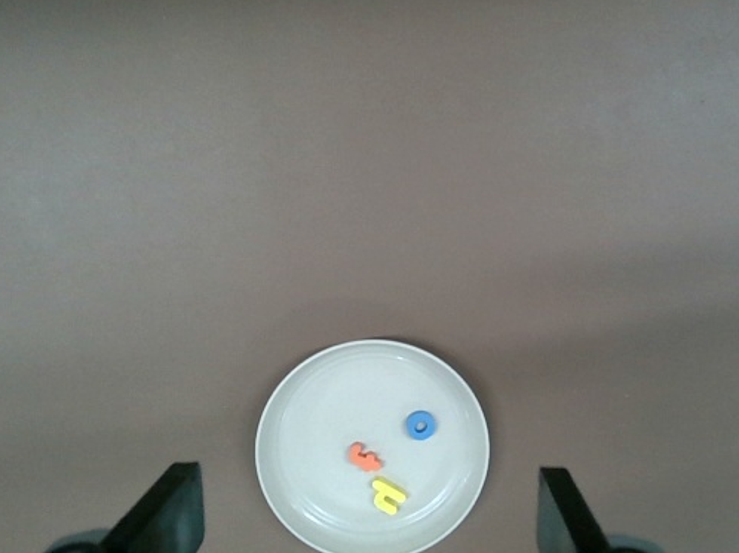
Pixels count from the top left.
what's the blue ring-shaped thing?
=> looks like a letter o or a zero
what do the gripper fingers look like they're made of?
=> they look like they're made of black plastic or rubber.
Range to the beige plate at (x=307, y=426)? (Unit: centimeters) Use a full sentence.
=> The beige plate at (x=307, y=426) has a depth from the camera of 50.8cm.
How much is the distance from point (x=561, y=70) to point (x=273, y=337)? (Unit: centimeters) Use a full sentence.
=> The actual distance between point (x=561, y=70) and point (x=273, y=337) is close to 33.3cm.
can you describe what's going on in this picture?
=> a round, pale plate sits on a plain brownish-grey surface with three small colourful pieces on it, one blue, one orange and one yellow. two dark gripper fingers poke in from the bottom edge, one on either side of the plate. the rest of the surface looks empty.
If you measured straight from the beige plate at (x=307, y=426) to point (x=591, y=28) with a ruler, what would you get? (Unit: centimeters) Use a full sentence.
=> The estimated distance from point (x=591, y=28) to the beige plate at (x=307, y=426) is 41.6cm.
camera to point (x=356, y=390) distance pls
(Unit: centimeters) Use a full sentence.
=> The z-distance from the camera to point (x=356, y=390) is 50.4cm.
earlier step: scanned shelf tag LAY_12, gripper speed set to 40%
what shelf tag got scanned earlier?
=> LAY_12
